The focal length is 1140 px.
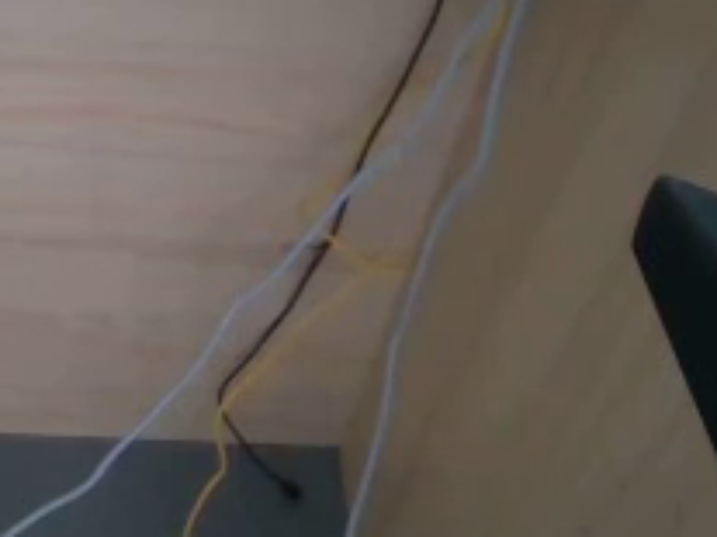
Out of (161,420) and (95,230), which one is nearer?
(95,230)

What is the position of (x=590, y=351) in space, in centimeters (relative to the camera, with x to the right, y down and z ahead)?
(14.0, 5.3, 76.3)

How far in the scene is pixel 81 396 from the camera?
3.796ft

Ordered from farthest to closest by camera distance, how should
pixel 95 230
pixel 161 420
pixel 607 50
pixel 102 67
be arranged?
pixel 161 420 → pixel 95 230 → pixel 102 67 → pixel 607 50

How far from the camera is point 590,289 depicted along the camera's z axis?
0.76m

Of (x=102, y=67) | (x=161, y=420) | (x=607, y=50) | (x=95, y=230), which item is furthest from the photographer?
(x=161, y=420)

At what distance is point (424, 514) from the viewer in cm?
102.2

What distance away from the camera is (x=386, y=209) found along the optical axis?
1.01 metres

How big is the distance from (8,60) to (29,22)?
0.04 metres

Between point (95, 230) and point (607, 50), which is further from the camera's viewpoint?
point (95, 230)

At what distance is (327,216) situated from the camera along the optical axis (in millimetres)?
1011

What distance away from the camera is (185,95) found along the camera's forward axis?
890 millimetres

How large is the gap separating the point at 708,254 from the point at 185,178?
33.35 inches

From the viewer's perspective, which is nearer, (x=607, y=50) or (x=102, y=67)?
(x=607, y=50)

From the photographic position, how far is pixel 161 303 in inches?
41.88

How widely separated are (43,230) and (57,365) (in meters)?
0.20

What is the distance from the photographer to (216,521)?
116.4 cm

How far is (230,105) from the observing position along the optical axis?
35.58 inches

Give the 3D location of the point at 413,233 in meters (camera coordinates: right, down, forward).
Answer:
(0.042, -0.030, 1.037)

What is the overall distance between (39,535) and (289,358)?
0.31 meters

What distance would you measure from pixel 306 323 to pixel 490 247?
268 mm

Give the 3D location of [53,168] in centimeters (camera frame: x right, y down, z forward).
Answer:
(-25.7, -8.3, 92.3)

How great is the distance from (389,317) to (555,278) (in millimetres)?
331
